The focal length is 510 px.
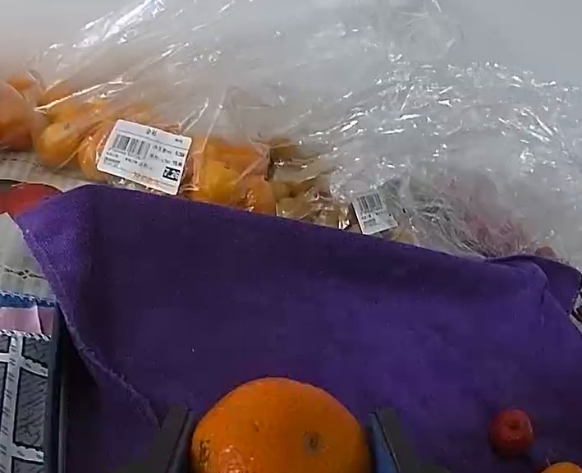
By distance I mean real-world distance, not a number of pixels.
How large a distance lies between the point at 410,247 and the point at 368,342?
0.251 ft

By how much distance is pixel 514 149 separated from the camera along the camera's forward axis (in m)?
0.335

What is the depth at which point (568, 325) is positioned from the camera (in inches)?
12.53

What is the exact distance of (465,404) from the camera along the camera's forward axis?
249 millimetres

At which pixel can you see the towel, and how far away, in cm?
(307, 297), 27.6 cm

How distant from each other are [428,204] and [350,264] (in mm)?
93

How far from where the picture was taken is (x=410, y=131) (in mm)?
339

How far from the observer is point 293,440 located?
0.307 feet

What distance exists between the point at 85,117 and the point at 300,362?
0.206m

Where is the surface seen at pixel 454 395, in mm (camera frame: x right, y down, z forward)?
(89, 84, 252)

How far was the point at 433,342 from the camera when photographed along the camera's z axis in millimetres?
286

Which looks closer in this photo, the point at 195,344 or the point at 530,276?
the point at 195,344

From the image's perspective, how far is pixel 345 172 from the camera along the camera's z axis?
0.332 metres

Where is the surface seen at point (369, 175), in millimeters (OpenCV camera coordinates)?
(53, -41, 335)

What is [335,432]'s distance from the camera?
9.8cm

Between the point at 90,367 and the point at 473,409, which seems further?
the point at 473,409

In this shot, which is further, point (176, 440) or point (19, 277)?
point (19, 277)

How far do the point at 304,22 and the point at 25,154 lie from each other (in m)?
0.211
